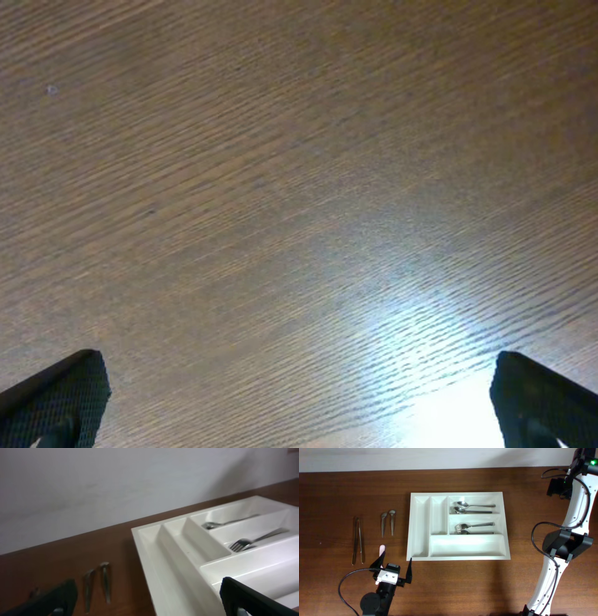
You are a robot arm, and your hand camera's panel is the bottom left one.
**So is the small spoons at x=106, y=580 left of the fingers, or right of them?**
left

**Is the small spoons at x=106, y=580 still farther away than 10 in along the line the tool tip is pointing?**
no

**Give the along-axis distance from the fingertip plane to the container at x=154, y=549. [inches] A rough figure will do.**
11

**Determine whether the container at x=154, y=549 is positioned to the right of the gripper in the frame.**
yes

